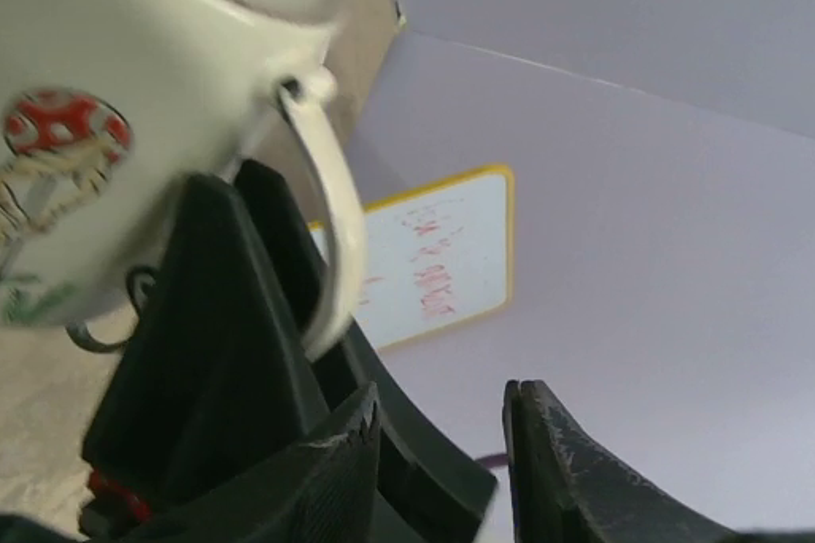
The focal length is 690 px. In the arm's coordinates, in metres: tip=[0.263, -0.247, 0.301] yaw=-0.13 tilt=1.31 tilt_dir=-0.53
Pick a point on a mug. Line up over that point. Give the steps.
Mug: pixel (73, 35)
Where the gripper would land: (52, 274)
Error right in the image ≈ 0.035 m
Error up in the image ≈ 0.046 m
Image right, in the arm's axes = (cos(yaw), sin(yaw)) = (cos(-0.13), sin(-0.13)) = (0.992, -0.130)
Image up, in the arm's axes = (-sin(yaw), cos(yaw)) = (0.130, 0.992)
Move = error right · image right + error up · image up = 0.035 · (0.992, -0.130) + 0.046 · (0.130, 0.992) = (0.041, 0.041) m
Target = tip + move = (0.263, -0.247) + (0.041, 0.041) = (0.304, -0.206) m
Distance to move = √(0.041² + 0.041²) = 0.058 m
Already lined up (within 0.02 m)? 0.058 ≥ 0.02, so no
